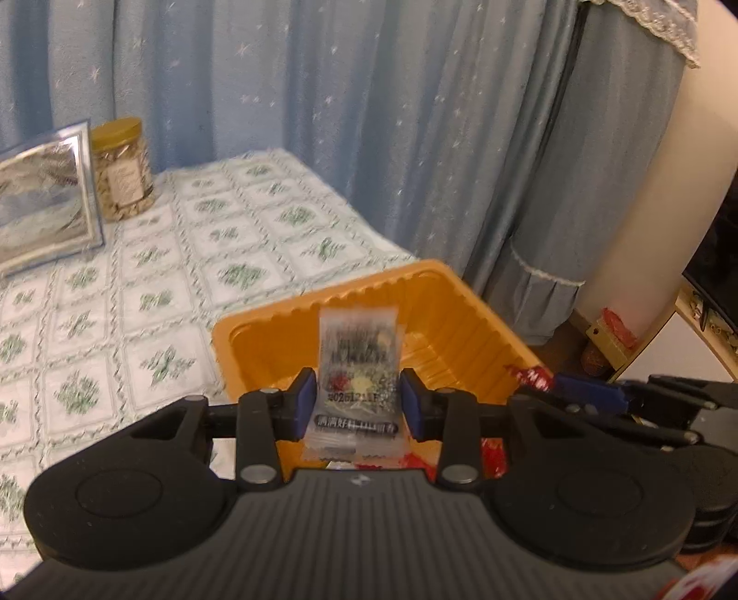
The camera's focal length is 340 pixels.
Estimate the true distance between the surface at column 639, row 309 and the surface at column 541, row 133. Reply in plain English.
The direct distance between the surface at column 639, row 309 and the surface at column 541, row 133 works out to 34.3 in.

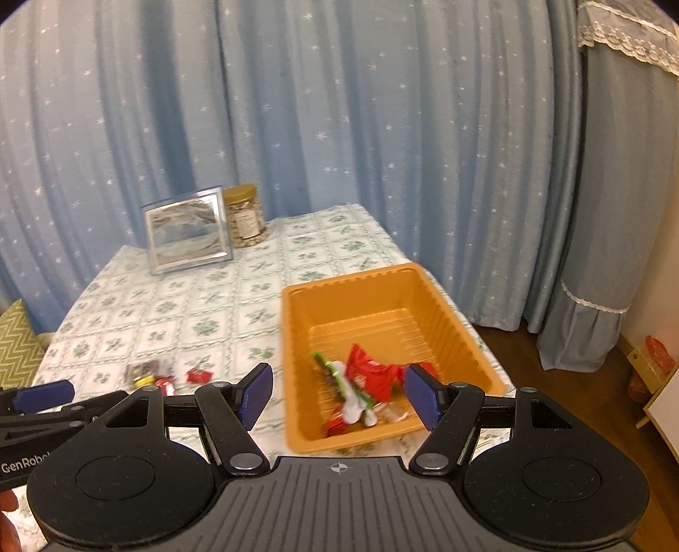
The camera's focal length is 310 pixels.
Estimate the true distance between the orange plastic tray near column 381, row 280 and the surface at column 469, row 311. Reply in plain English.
The direct distance between the orange plastic tray near column 381, row 280 and the surface at column 469, row 311 works out to 43.6 in.

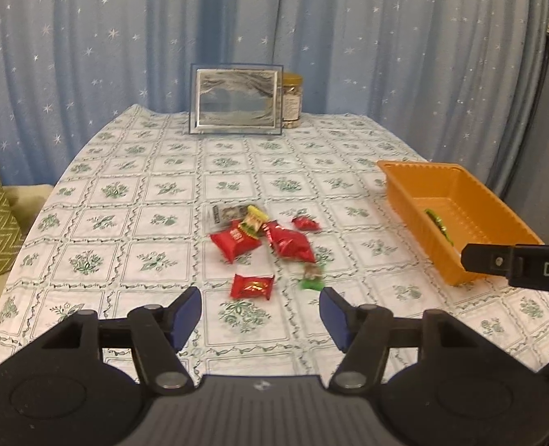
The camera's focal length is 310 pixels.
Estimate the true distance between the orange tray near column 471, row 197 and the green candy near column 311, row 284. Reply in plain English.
The direct distance between the orange tray near column 471, row 197 and the green candy near column 311, row 284 works out to 15.0 in.

